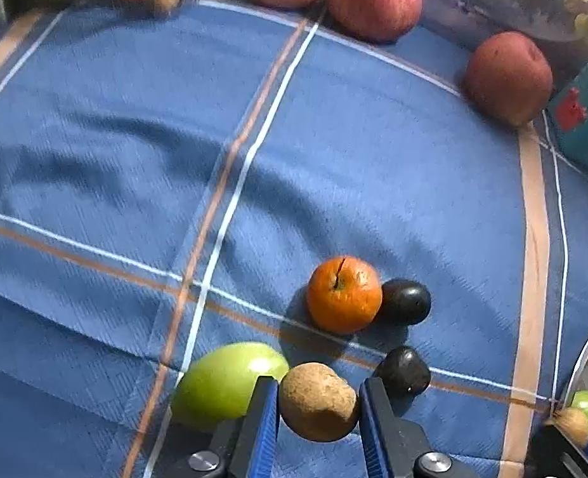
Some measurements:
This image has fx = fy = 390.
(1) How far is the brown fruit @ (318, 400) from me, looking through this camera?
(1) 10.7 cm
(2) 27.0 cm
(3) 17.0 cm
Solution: (1) 10.7 cm
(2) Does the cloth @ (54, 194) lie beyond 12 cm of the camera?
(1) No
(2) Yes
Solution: (2) Yes
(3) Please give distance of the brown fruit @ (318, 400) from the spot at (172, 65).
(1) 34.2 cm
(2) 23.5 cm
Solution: (2) 23.5 cm
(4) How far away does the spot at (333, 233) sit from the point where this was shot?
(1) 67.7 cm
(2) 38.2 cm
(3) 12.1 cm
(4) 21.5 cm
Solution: (4) 21.5 cm
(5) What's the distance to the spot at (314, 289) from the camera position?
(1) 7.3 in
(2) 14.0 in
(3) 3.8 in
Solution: (1) 7.3 in
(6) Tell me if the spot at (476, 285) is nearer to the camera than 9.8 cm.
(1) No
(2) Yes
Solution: (1) No
